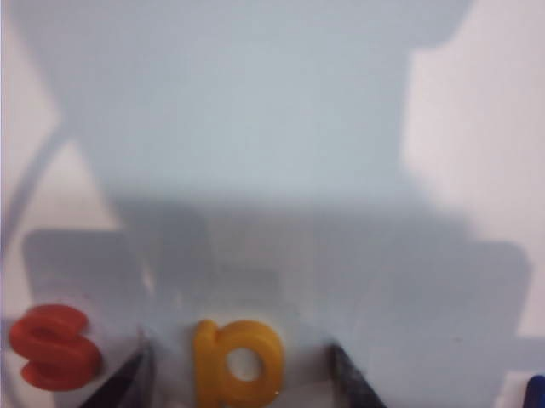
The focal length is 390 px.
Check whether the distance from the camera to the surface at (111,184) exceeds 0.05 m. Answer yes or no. Yes
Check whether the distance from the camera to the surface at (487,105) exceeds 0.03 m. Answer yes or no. Yes
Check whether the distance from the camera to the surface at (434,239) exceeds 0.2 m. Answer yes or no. No
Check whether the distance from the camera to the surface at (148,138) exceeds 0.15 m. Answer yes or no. No
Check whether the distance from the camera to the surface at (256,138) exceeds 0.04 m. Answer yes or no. Yes
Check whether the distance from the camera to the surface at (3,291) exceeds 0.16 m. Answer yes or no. No
